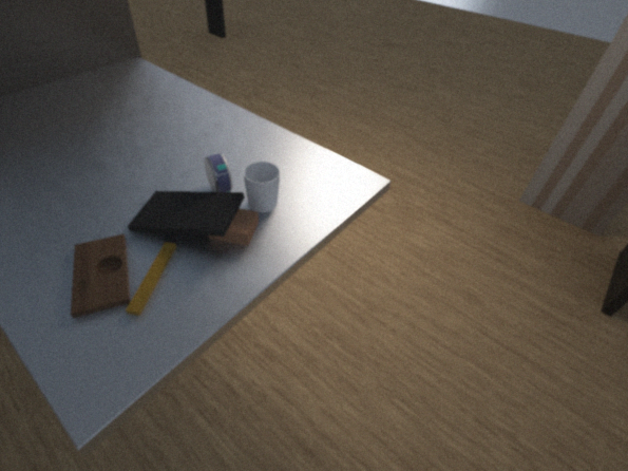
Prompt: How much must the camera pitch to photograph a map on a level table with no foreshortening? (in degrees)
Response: 44 deg

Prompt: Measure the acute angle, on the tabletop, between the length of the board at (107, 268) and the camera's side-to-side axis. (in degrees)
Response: 67 deg

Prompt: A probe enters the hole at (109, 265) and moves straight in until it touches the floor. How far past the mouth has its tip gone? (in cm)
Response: 1.0 centimetres

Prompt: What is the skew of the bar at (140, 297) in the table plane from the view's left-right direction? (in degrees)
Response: 83 deg

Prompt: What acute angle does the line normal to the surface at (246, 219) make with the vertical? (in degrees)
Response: 1 deg

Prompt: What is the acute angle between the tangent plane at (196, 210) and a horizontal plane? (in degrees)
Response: 11 deg

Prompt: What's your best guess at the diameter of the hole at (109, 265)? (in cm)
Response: 4.2 centimetres

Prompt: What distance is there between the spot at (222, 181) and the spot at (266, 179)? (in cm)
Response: 9.4 centimetres

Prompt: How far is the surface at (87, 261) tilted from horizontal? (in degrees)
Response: 0 deg

